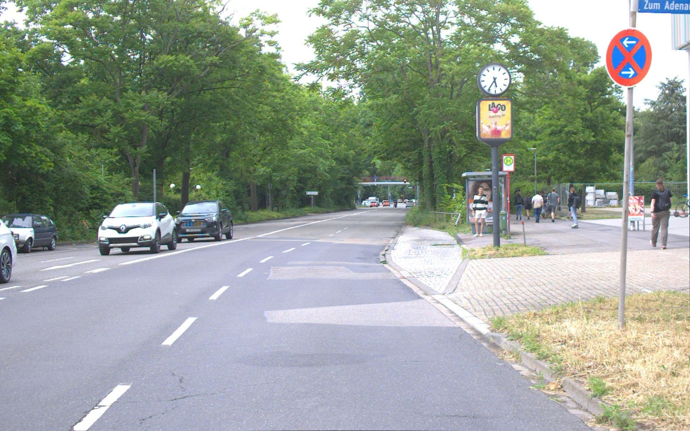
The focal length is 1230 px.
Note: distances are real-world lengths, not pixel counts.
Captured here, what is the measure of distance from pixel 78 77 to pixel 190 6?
7.38 meters

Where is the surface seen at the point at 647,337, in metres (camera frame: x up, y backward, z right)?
(-1.29, -12.68, 3.14)

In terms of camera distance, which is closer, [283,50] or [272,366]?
[272,366]

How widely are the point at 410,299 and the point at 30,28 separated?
5124 cm

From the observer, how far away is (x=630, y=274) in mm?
23488

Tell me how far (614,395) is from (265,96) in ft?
224

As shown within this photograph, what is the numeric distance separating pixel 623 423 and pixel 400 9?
62350 millimetres

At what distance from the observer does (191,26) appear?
64.2 metres

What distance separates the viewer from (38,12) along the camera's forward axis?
65916 mm

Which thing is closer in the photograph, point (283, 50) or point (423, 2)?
point (283, 50)

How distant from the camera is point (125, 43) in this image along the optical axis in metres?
63.9

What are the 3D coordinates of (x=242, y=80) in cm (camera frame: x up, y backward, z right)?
(763, -7237, -591)

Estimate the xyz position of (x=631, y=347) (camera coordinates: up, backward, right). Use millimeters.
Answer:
(-1329, -12097, 2841)

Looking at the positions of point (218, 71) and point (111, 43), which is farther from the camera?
point (111, 43)

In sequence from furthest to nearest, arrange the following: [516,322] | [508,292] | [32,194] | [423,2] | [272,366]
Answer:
[423,2], [32,194], [508,292], [516,322], [272,366]

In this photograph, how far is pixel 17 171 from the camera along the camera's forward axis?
48.2m

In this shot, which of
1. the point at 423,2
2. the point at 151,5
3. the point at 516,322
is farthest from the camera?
the point at 423,2

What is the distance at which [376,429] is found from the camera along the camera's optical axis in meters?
8.59

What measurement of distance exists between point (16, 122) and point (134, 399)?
124 ft

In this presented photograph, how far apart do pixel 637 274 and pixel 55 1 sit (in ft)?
165

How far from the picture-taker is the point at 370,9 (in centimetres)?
7330

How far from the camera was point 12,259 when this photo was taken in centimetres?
2343

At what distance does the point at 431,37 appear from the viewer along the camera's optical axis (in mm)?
74264
